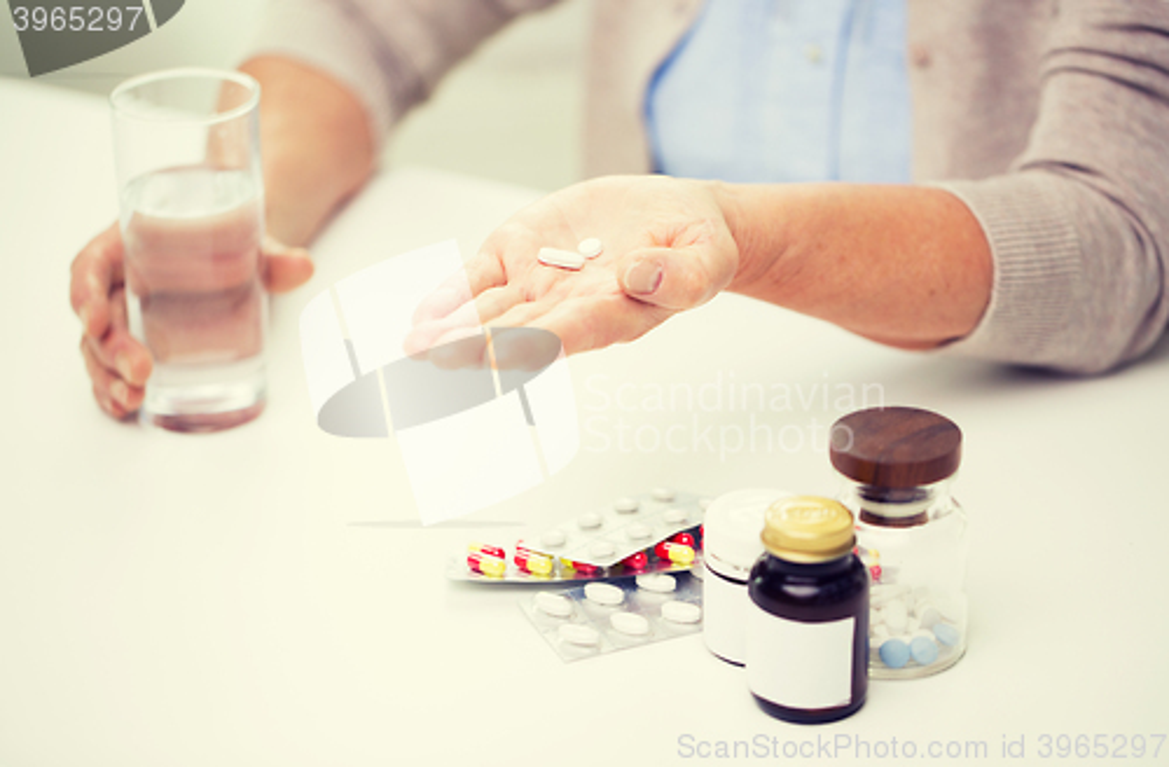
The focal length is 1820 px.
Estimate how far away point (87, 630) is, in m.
0.663
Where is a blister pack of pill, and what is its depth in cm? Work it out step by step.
Position in the image: (566, 569)
Edge pixels: (447, 569), (700, 555)
Apparent size = √((700 - 447)² + (569 - 555)²) = 253 px
Real size ≈ 9.4 cm
Distance = focal length · real size / apparent size = 1820 · 9.4 / 253 = 67.6 cm
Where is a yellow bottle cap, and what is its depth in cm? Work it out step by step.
Position in the image: (807, 529)
Edge pixels: (763, 529), (854, 534)
Apparent size = √((854 - 763)² + (534 - 529)²) = 91 px
Real size ≈ 2.9 cm
Distance = focal length · real size / apparent size = 1820 · 2.9 / 91 = 58.0 cm
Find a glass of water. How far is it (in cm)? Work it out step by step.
Position in the image: (195, 242)
Edge pixels: (185, 68), (209, 429)
Apparent size = √((209 - 185)² + (429 - 68)²) = 362 px
Real size ≈ 15.5 cm
Distance = focal length · real size / apparent size = 1820 · 15.5 / 362 = 77.9 cm
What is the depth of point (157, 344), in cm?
78.4
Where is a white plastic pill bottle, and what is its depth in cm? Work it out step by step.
Position in the image: (732, 567)
Edge pixels: (718, 655), (742, 492)
Apparent size = √((742 - 718)² + (655 - 492)²) = 165 px
Real size ≈ 5.6 cm
Distance = focal length · real size / apparent size = 1820 · 5.6 / 165 = 61.8 cm
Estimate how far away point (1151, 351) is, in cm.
85.6
